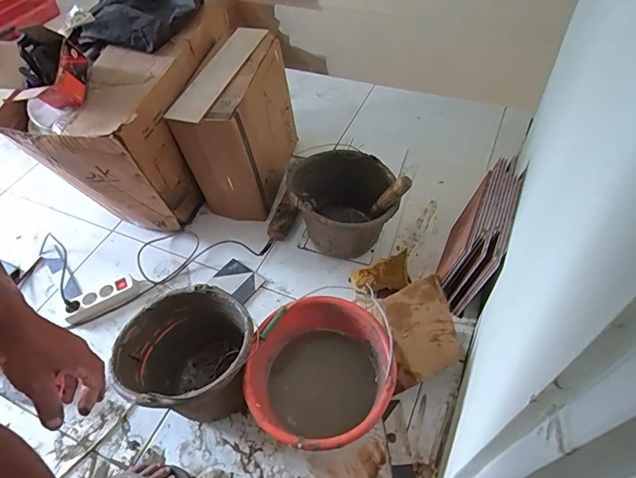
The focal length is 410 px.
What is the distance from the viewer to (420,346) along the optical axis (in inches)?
34.90

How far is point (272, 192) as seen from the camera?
4.297ft

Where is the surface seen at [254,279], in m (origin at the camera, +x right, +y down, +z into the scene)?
(-0.177, 0.112, 1.148)

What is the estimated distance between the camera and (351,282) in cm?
109.3

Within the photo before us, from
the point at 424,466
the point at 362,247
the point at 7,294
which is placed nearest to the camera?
the point at 7,294

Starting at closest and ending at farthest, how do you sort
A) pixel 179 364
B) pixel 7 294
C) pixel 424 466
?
pixel 7 294 < pixel 424 466 < pixel 179 364

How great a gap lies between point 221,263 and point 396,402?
59.7cm

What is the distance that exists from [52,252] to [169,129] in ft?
1.886

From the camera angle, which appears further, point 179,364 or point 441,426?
point 179,364

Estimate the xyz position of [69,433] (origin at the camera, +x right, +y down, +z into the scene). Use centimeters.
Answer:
(-55.4, 43.3, 92.0)

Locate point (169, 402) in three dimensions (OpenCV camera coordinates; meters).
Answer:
(-0.264, 0.288, 0.731)

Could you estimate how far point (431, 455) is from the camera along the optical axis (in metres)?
0.840

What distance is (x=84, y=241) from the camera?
1369mm

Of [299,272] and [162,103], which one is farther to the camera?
[299,272]

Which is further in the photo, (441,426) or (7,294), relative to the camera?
(441,426)

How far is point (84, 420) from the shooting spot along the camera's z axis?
0.932 meters

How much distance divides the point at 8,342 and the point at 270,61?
0.968m

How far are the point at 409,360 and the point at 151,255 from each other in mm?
798

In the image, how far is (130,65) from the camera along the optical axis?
1.010 m

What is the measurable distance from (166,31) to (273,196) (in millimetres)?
534

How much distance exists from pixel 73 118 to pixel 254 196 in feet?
1.555

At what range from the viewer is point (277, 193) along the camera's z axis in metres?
1.315

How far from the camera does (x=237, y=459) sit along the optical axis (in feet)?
2.851
